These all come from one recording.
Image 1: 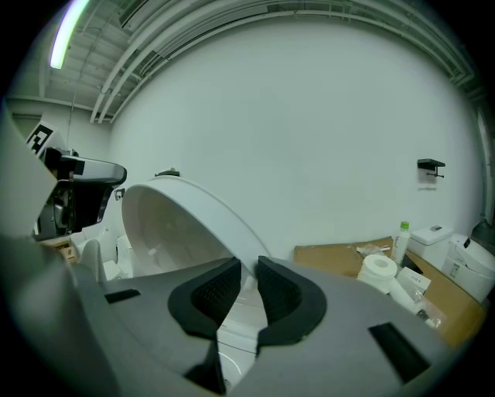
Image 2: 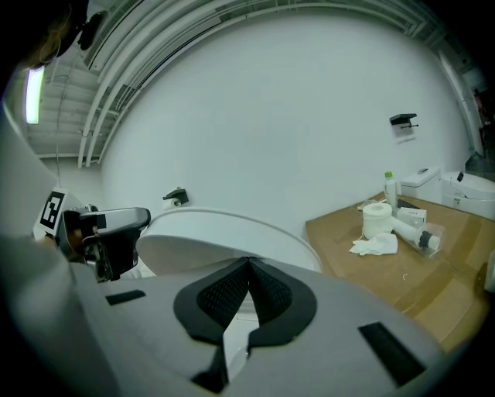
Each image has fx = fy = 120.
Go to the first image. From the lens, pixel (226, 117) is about 58.5 cm away.
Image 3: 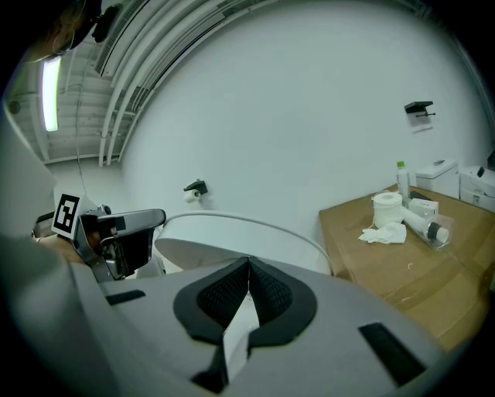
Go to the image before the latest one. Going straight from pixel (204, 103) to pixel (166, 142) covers 43.3 cm.
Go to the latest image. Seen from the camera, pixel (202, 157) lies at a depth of 84.2 cm.
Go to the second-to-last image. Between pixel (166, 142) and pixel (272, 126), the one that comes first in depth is pixel (272, 126).
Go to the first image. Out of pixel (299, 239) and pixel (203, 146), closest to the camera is pixel (299, 239).
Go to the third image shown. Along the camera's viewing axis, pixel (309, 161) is 58.8 cm out.
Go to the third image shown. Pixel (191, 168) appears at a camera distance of 90.5 cm.
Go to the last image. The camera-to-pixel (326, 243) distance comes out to 49.4 cm.
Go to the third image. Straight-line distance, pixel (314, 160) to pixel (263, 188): 34.2 cm.
